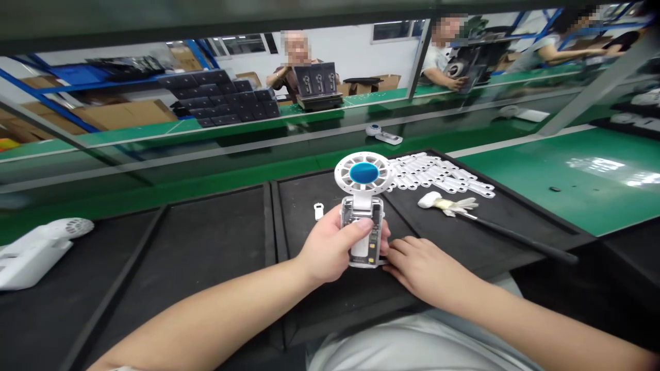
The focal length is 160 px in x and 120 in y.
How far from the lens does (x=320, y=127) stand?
4.080 feet

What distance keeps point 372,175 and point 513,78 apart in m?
2.62

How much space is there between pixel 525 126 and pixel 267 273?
1.23 metres

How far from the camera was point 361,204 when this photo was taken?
0.570ft

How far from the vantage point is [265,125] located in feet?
3.44

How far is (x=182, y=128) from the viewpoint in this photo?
3.278 ft

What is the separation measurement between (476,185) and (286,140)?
1012mm

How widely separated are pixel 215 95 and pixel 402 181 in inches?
44.51

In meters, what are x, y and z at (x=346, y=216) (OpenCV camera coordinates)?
(0.013, 0.049, 0.180)

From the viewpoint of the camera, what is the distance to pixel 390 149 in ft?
2.17

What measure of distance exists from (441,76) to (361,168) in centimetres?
175.0

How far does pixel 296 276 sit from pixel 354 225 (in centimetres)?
9.7

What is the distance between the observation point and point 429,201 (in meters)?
0.36

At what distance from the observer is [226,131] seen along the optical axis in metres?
1.07

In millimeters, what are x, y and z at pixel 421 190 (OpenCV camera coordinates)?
(227, 28, 421)

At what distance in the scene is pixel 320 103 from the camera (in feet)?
3.35

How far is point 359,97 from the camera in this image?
4.139 ft

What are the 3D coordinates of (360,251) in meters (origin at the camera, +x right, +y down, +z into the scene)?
(0.028, 0.101, 0.179)
